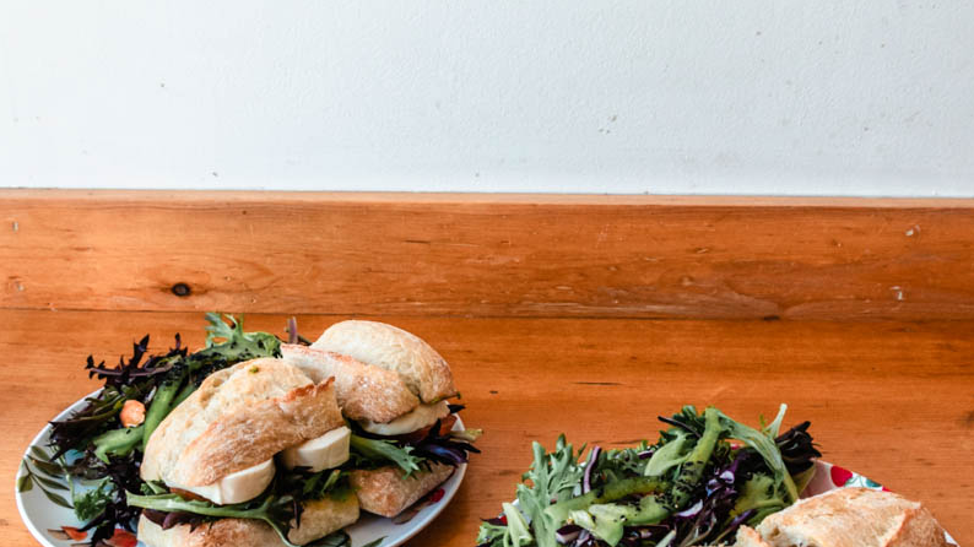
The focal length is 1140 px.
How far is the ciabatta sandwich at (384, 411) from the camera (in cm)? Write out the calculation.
Opposite edges: (344, 321), (432, 491)
Actual size ≈ 15.4 cm
Apparent size = √((432 − 344)² + (491 − 321)²) = 191 px
Distance = focal length × actual size / apparent size = 1140 × 15.4 / 191 = 91.9 cm
